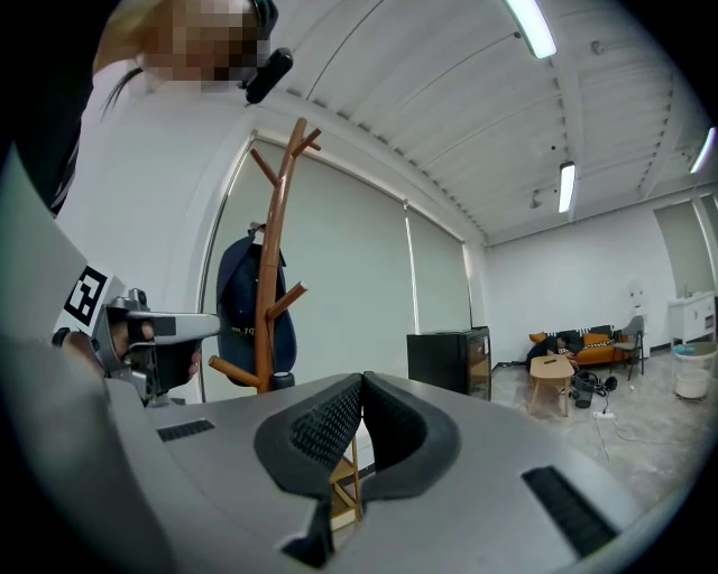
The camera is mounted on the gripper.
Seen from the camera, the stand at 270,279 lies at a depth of 0.28 m.
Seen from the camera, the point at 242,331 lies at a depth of 0.27 m.
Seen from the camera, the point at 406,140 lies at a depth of 1.46 m.
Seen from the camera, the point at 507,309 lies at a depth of 2.87 m.
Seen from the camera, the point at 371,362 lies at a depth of 1.34 m.
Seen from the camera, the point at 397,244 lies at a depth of 1.79 m.
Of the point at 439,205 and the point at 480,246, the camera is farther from the point at 480,246.
